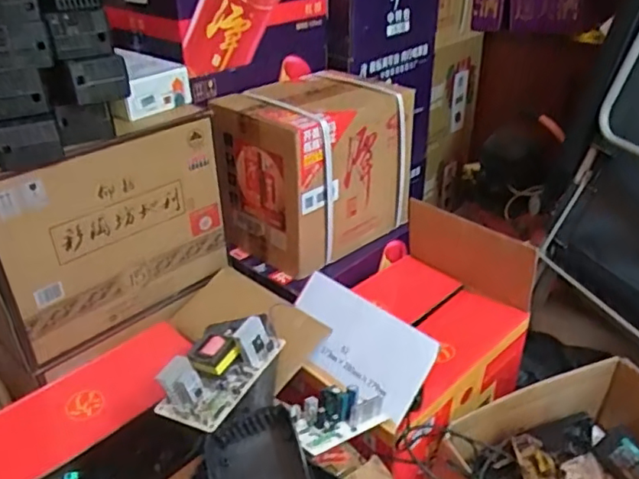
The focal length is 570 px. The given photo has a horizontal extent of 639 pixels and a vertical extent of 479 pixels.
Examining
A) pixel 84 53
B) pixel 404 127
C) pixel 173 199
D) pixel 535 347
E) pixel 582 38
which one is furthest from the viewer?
pixel 582 38

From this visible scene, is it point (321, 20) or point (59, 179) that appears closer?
point (59, 179)

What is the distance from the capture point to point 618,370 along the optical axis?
1.016 meters

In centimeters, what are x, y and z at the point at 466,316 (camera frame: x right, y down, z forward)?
(27.0, 14.1, 103.7)

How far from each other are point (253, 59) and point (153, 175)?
0.317m

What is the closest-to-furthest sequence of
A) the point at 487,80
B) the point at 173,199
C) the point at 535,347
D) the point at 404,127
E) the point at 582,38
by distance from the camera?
1. the point at 173,199
2. the point at 404,127
3. the point at 535,347
4. the point at 582,38
5. the point at 487,80

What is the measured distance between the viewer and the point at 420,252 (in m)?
1.150

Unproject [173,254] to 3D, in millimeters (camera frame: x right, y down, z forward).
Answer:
(-249, 26, 987)

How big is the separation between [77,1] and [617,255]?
39.44 inches

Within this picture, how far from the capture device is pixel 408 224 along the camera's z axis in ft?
3.837

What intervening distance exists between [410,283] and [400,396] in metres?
0.327

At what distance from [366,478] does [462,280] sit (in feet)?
1.626

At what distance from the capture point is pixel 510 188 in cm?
151.1

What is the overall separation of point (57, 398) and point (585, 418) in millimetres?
903

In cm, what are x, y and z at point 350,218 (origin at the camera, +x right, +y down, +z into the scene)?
(5.9, -3.9, 107.2)

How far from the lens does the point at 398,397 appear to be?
81.9 cm

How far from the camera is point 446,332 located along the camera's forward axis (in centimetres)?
101.7

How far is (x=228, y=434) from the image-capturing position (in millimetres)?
673

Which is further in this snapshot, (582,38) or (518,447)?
(582,38)

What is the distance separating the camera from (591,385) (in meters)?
1.015

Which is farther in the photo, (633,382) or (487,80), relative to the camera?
(487,80)

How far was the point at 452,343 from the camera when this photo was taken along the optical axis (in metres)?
1.000

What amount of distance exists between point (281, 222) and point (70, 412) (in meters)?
0.445
